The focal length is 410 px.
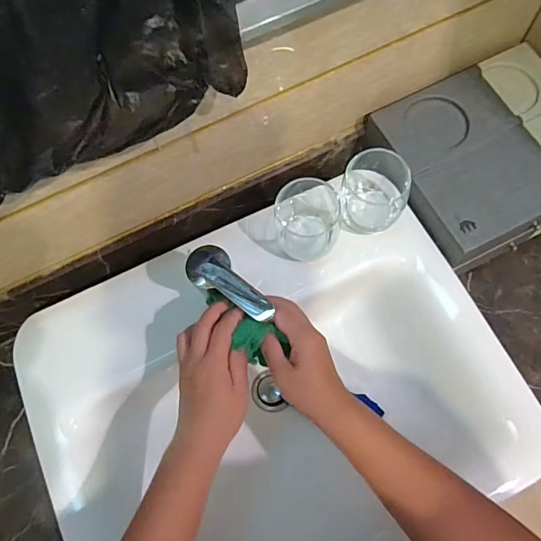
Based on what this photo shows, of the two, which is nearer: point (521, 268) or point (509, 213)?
point (509, 213)

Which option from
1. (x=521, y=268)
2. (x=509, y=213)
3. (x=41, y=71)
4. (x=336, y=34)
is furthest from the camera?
(x=521, y=268)

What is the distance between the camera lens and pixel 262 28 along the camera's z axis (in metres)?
0.36

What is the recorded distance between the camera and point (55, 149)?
0.32m

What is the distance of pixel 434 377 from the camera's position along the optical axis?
1.665 feet

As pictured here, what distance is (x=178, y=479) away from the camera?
1.082 feet

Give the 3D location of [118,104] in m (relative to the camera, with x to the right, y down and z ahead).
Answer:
(-0.110, -0.118, 0.317)

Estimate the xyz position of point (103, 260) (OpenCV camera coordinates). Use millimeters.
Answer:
(-224, -9, 561)

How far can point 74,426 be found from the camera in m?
0.48

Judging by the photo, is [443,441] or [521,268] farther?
[521,268]

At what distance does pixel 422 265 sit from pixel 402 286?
3.7 cm

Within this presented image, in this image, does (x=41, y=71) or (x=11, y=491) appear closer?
(x=41, y=71)

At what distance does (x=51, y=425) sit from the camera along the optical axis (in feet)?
1.56

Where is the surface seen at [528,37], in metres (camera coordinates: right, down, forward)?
(0.365, -0.322, 0.595)

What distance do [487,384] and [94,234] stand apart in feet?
1.71

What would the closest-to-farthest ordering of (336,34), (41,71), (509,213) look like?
(41,71), (336,34), (509,213)

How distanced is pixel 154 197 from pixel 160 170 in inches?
1.93

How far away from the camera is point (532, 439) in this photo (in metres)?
0.43

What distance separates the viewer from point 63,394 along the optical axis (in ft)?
1.60

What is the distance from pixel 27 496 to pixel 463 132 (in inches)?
29.67

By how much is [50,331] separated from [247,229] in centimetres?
27.5

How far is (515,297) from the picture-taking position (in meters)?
0.59

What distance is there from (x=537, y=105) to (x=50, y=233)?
0.64 m
